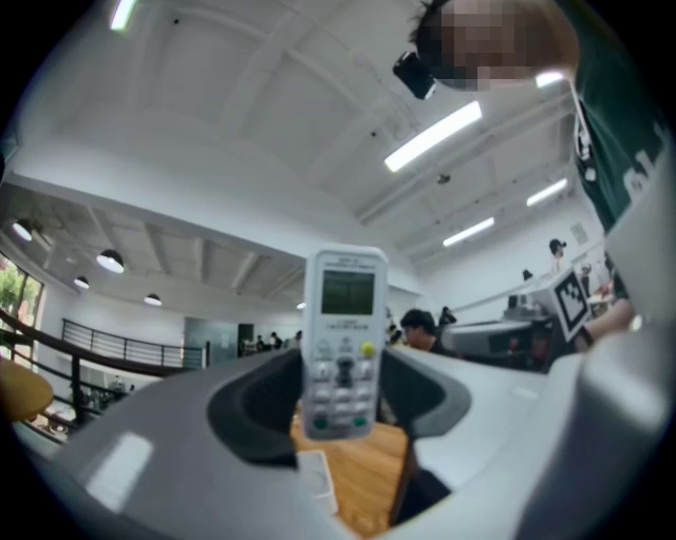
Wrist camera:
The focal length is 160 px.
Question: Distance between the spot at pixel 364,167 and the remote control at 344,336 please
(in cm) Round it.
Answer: 295

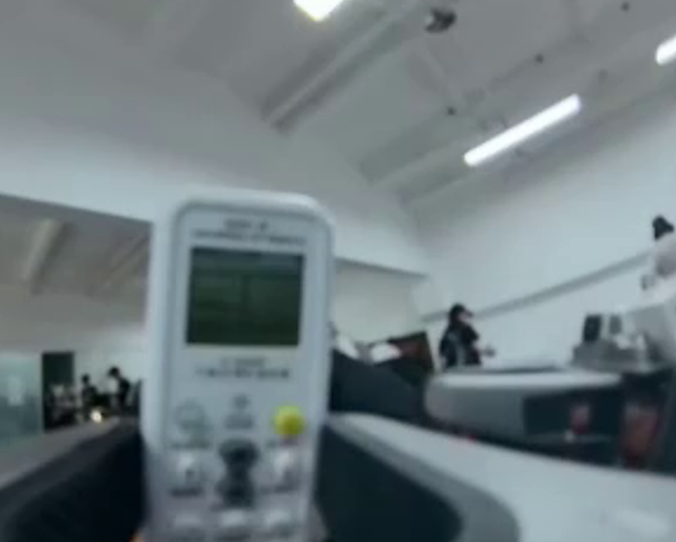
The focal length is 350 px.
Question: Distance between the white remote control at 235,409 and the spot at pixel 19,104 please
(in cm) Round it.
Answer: 225

